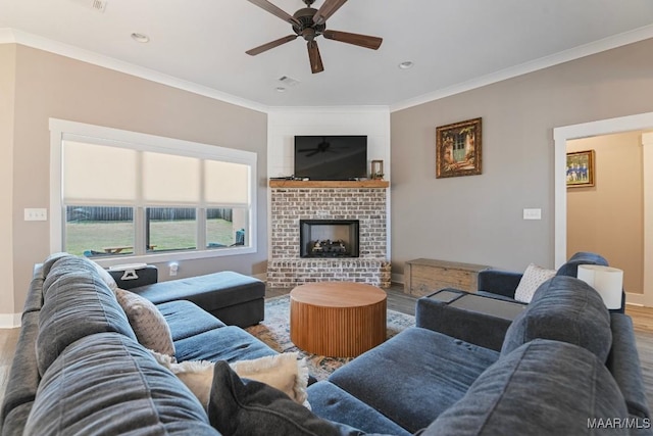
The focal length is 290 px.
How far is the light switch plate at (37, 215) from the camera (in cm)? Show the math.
Endpoints: (23, 214), (47, 214)
True size ≈ 25.0 cm
Apparent size = 47 - 23 = 24 px
Depth = focal length * true size / apparent size = 290 * 25.0 / 24 = 302.1 cm
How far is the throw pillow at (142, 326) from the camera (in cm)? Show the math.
Endpoints: (116, 288), (173, 356)
True size ≈ 42.3 cm
Apparent size = sqrt((173 - 116)^2 + (356 - 288)^2) = 89 px
Depth = focal length * true size / apparent size = 290 * 42.3 / 89 = 137.8 cm
